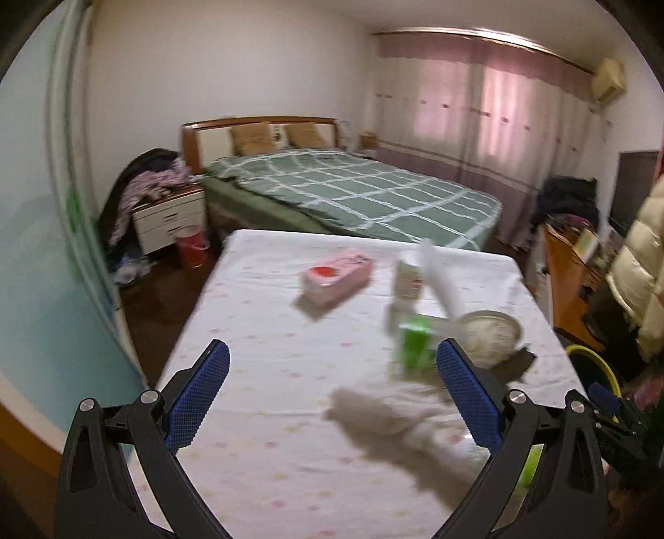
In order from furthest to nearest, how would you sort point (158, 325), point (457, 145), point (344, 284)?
point (457, 145) → point (158, 325) → point (344, 284)

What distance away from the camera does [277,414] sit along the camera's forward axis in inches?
8.83

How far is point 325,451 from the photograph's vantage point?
0.195 meters

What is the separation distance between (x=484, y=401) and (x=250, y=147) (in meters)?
2.402

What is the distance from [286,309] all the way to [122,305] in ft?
5.391

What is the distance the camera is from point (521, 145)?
6.574ft

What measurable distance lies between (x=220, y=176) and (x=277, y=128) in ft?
3.201

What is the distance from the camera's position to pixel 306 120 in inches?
100.10

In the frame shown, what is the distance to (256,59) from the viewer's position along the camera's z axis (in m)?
1.789

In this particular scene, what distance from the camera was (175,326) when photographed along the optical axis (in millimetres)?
1246

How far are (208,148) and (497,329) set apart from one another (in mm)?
2392

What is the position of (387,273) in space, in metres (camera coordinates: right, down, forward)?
(0.103, 0.001, 0.445)

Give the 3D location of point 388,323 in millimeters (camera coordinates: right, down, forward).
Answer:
(82, 70, 346)

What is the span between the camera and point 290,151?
217.7 centimetres

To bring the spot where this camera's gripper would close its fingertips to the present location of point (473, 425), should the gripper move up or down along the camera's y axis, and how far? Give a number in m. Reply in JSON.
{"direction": "down", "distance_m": 0.019}

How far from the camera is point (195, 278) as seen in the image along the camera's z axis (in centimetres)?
160.5

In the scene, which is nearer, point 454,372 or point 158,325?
point 454,372

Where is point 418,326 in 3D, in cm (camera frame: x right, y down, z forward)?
(8.5, 5.1, 22.9)

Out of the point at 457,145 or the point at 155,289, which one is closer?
the point at 155,289

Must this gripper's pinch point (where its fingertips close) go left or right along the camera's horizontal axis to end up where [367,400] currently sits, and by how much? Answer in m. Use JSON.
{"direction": "right", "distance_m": 0.035}

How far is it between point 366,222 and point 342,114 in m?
2.633

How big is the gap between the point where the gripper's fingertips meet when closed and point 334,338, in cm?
19.3

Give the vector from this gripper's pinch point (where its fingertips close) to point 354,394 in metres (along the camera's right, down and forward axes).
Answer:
(0.023, 0.079, 0.088)

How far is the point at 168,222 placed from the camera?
5.280 ft

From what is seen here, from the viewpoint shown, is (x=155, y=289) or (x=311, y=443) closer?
(x=311, y=443)

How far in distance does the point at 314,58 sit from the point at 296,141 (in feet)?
3.804

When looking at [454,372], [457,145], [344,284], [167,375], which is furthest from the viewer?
[457,145]
